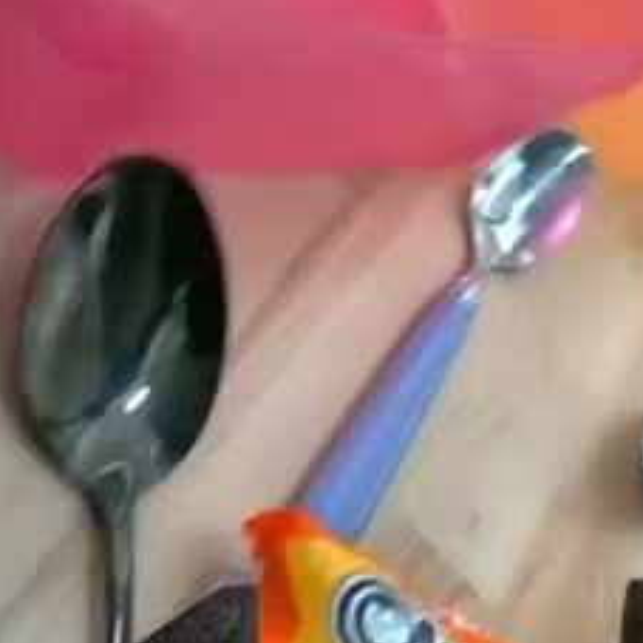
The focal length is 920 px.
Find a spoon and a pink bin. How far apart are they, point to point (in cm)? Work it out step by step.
Spoon: at (123, 324), depth ≈ 18.5 cm
Pink bin: at (245, 55), depth ≈ 17.2 cm
Gap across the image ≈ 5.5 cm
Depth gap = 18.5 - 17.2 = 1.3 cm
Straight-line distance = sqrt(gap across the image^2 + depth gap^2) = sqrt(5.5^2 + 1.3^2) = 5.7 cm
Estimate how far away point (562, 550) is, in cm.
26.5
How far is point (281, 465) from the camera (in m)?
0.214
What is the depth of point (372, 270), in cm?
24.8
